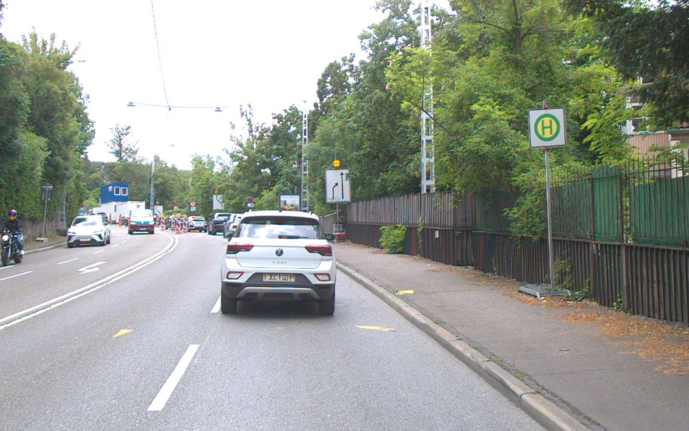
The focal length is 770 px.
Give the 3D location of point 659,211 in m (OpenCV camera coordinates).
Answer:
(4.00, -0.05, 9.88)

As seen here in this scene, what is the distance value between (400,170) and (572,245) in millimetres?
20313

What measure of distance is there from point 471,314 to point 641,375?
183 inches

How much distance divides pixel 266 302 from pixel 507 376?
4.88 m

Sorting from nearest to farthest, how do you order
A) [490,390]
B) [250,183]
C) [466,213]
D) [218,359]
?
[490,390]
[218,359]
[466,213]
[250,183]

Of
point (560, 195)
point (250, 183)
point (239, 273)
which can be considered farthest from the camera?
point (250, 183)

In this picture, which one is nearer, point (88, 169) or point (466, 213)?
point (466, 213)

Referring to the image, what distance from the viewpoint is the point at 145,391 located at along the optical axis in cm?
663

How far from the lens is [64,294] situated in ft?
48.9

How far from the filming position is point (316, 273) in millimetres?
11057

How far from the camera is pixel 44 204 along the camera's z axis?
142 ft

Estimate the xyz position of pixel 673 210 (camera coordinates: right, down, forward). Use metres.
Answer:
(4.05, -0.05, 9.55)

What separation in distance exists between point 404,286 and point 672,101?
8.19m

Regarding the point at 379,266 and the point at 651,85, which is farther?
the point at 379,266

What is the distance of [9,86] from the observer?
30.4 m

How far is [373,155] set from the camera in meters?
38.6

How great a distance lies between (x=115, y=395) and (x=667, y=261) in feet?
22.1

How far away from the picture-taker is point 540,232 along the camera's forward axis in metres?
14.2

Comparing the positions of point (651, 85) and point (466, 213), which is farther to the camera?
point (466, 213)

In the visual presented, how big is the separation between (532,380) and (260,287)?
5018 mm

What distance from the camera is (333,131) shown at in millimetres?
40165

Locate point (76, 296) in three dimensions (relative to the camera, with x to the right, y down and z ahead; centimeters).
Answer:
(-494, 143, 1427)

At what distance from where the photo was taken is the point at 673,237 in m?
9.55
